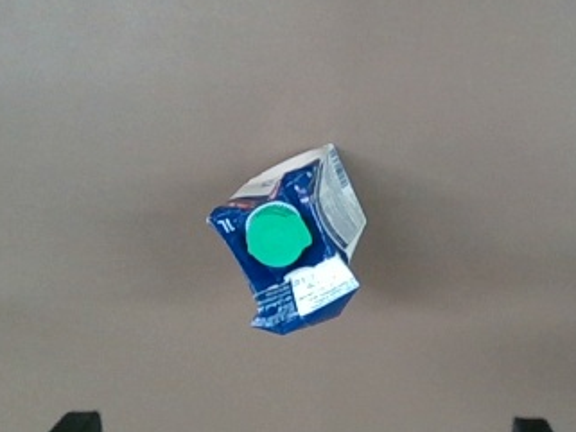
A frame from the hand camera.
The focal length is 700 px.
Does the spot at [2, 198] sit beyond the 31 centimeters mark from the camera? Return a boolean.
true
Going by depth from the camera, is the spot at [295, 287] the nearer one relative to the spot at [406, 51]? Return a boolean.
true
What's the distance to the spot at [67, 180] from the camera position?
58.5 centimeters.
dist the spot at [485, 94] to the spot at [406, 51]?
Just about 7.1 centimeters.
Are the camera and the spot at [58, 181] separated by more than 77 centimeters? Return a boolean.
false
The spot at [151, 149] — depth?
Its depth is about 57.2 centimeters.
